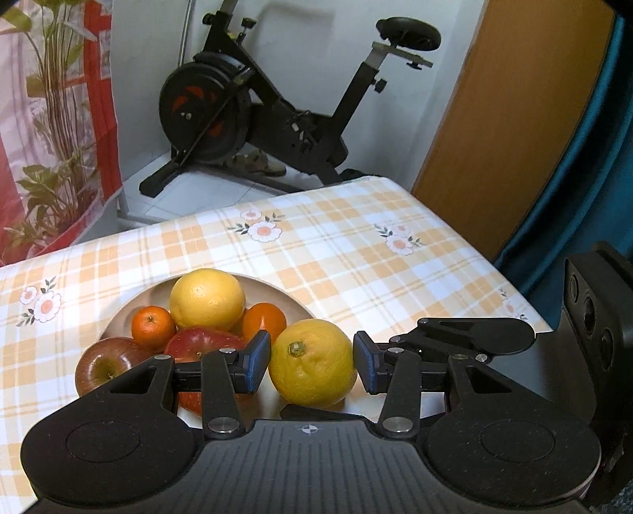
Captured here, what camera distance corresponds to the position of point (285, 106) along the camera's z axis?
793 mm

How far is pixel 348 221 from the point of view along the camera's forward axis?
15.25 inches

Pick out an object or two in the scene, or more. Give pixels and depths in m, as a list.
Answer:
- lemon [316,375]: 0.140 m
- big yellow citrus [208,298]: 0.204 m
- worktop [356,257]: 0.341 m

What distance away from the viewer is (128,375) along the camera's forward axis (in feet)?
0.25

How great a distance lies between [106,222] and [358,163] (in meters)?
1.08

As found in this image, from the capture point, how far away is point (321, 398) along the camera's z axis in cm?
14.3

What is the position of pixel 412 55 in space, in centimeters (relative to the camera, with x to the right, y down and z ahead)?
(32.1, -67.0, 71.1)

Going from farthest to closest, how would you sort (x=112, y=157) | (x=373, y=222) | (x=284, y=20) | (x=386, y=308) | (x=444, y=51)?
1. (x=284, y=20)
2. (x=444, y=51)
3. (x=112, y=157)
4. (x=373, y=222)
5. (x=386, y=308)

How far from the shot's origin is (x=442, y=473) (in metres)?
0.04

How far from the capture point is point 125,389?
0.07 m

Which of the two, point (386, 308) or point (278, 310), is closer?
point (278, 310)

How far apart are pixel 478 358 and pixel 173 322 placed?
0.710 ft

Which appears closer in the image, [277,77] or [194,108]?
[194,108]

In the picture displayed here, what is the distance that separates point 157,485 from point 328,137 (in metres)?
1.07

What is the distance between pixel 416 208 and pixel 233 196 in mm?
929

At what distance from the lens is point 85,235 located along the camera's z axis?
2.200 feet

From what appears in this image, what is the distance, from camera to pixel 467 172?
62.8cm

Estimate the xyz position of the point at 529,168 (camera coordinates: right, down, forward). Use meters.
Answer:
(0.538, -0.245, 0.548)
